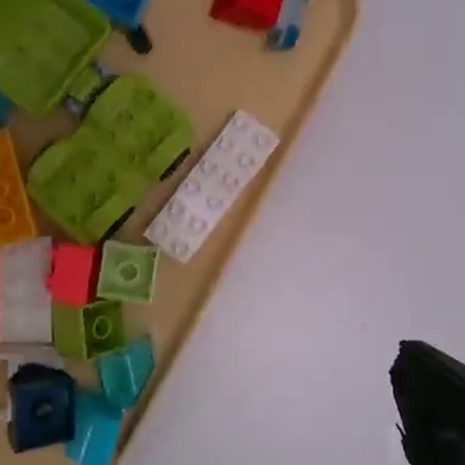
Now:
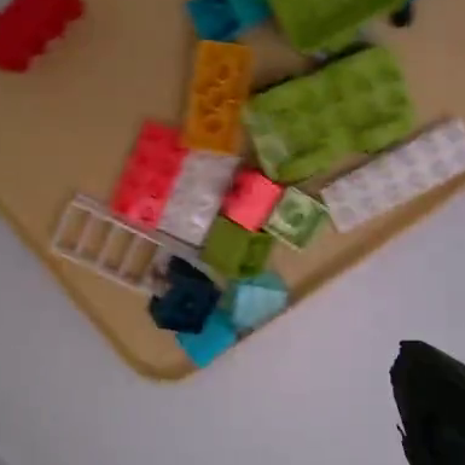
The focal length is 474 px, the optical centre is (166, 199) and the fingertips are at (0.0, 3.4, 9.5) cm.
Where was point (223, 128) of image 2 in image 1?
[13, 215]
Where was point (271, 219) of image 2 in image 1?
[101, 282]
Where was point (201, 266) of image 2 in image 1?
[53, 362]
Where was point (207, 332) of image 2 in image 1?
[92, 429]
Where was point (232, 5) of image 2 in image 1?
out of view
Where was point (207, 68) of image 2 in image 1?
out of view
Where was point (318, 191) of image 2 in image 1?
[141, 235]
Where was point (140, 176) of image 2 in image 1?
out of view
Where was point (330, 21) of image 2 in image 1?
[65, 73]
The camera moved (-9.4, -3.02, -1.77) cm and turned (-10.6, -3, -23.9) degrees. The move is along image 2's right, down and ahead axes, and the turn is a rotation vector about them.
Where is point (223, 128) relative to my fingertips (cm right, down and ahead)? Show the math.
In image 1: (13, 215)
Lens distortion: small
Corrected for the turn = (13, 215) rotated by (10.6, 3, 23.9) degrees = (61, 70)
Disparity in x = 61 − 223 = -162 px
Pixels from centre = 61 − 166 = -105 px
Depth = (focal length × move right − pixels from centre × move ahead) / disparity = (474 × (-9.4) − (-105) × (-1.77)) / (-162) = (-4455.6 − 185.85) / (-162) = -4641.45 / (-162) = 28.7 cm
Right of the camera = (x − centre x) × depth / focal length = (223 − 166) × 28.7 / 474 = 3.5 cm
Down from the camera = (y − centre y) × depth / focal length = (128 − 199) × 28.7 / 474 = -4.3 cm
Offset = (right, down, depth) − fingertips = (3.5, -4.3, 28.7) − (0.0, 3.4, 9.5) = (3.5, -7.7, 19.2) cm
Would closing now pinch that exact spot? no
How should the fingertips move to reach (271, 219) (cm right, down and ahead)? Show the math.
In image 1: (101, 282)
Lens distortion: small
Corrected for the turn = (101, 282) rotated by (10.6, 3, 23.9) degrees = (116, 168)
Disparity in x = 116 − 271 = -155 px
Pixels from centre = 116 − 166 = -50 px
Depth = (focal length × move right − pixels from centre × move ahead) / disparity = (474 × (-9.4) − (-50) × (-1.77)) / (-155) = (-4455.6 − 88.5) / (-155) = -4544.1 / (-155) = 29.3 cm
Right of the camera = (x − centre x) × depth / focal length = (271 − 166) × 29.3 / 474 = 6.5 cm
Down from the camera = (y − centre y) × depth / focal length = (219 − 199) × 29.3 / 474 = 1.2 cm
Offset = (right, down, depth) − fingertips = (6.5, 1.2, 29.3) − (0.0, 3.4, 9.5) = (6.5, -2.2, 19.8) cm
Would closing now pinch that exact spot? no
